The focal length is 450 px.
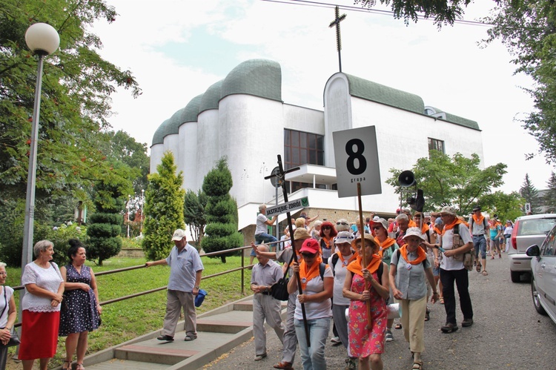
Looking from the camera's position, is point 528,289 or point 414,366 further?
point 528,289

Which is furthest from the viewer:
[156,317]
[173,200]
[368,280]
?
[173,200]

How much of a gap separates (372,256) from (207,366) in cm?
337

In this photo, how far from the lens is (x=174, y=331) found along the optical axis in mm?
7988

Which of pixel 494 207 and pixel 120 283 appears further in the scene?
pixel 494 207

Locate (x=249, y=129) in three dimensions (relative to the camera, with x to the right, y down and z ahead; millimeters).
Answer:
(-2026, -3947, 32094)

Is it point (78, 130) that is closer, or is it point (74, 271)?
point (74, 271)

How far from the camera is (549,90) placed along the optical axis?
14.5 meters

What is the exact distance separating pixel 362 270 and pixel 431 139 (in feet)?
122

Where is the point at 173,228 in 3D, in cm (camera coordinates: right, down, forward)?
(-383, 157, 1652)

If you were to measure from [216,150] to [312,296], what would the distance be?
31.6 meters

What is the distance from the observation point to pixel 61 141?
31.7ft

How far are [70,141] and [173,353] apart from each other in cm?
546

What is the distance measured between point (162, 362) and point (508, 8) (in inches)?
566

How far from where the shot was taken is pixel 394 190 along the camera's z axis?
112 feet

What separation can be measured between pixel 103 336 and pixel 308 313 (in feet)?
14.5

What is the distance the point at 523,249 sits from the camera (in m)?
11.3

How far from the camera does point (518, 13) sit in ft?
30.9

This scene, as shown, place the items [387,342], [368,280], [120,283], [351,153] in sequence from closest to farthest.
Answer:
[368,280] < [351,153] < [387,342] < [120,283]

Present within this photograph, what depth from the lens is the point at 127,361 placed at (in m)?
7.21

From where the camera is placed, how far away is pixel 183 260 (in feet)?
26.8

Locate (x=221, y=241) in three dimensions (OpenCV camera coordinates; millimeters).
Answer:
(-2386, 2370, 19016)

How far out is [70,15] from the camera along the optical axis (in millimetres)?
9047
